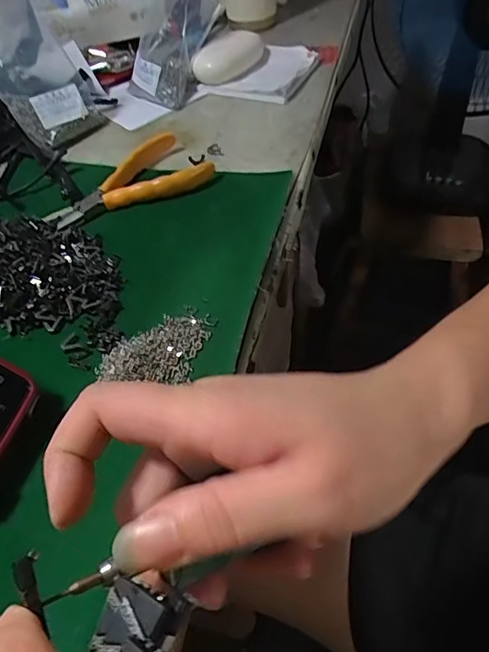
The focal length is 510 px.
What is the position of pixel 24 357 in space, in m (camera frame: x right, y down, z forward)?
(-0.143, 0.021, 0.333)

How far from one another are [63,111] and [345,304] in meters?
0.79

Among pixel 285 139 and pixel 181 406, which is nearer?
pixel 181 406

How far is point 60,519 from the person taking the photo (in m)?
0.16

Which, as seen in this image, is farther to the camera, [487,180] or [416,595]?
[487,180]

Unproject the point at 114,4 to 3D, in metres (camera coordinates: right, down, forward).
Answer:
(-0.156, -0.385, 0.612)

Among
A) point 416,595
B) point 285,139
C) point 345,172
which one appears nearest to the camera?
point 416,595

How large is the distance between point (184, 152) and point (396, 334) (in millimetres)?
825

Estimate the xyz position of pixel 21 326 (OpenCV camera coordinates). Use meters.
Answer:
(-0.152, 0.001, 0.349)

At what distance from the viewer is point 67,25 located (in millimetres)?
614

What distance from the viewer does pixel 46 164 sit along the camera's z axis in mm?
478

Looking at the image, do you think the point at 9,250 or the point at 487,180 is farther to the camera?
the point at 487,180

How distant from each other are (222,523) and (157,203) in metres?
0.33

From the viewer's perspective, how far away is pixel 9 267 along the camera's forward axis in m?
0.37

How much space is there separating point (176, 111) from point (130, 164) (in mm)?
130

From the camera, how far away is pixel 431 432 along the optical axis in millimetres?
177

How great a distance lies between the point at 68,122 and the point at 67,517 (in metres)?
0.45

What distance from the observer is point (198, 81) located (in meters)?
0.57

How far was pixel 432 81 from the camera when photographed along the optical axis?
34.22 inches

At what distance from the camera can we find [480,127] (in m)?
1.09

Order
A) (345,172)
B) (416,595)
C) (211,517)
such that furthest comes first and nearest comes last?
(345,172)
(416,595)
(211,517)

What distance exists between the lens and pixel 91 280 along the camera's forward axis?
0.37 meters

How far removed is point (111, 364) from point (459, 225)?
799 millimetres
